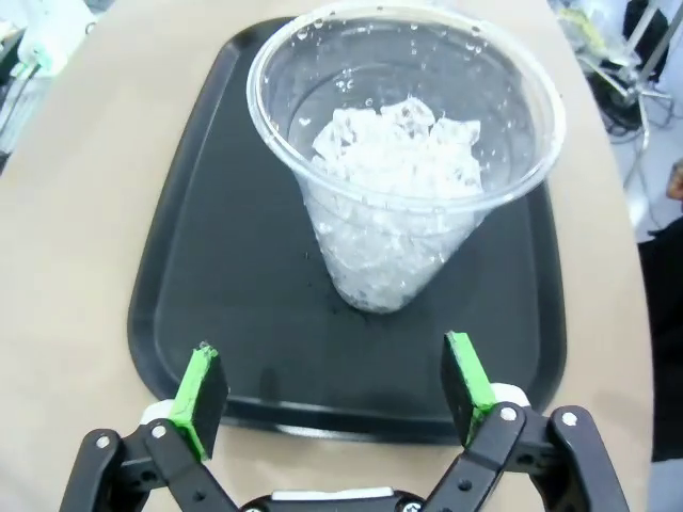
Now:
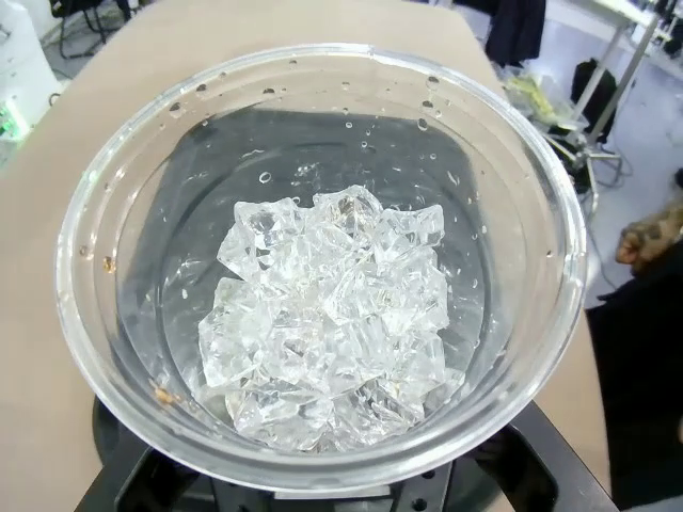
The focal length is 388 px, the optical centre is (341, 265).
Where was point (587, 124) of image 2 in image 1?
[639, 61]
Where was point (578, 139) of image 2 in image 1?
[630, 75]
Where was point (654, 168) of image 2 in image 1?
out of view
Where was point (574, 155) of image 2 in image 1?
[626, 90]
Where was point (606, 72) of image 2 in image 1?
[658, 11]
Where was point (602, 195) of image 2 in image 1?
[653, 134]
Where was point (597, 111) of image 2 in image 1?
[648, 49]
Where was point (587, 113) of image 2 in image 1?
[639, 50]
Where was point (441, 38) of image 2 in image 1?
out of view
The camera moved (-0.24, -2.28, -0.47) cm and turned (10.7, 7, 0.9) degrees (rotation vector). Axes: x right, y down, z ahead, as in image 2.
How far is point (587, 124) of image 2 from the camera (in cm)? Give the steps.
Match in image 1: (639, 61)
Lens distortion: too large to triangulate
Depth by eye ≈ 180.1 cm
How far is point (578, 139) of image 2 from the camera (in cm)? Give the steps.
Match in image 1: (630, 75)
Lens distortion: too large to triangulate
Depth by eye ≈ 177.9 cm
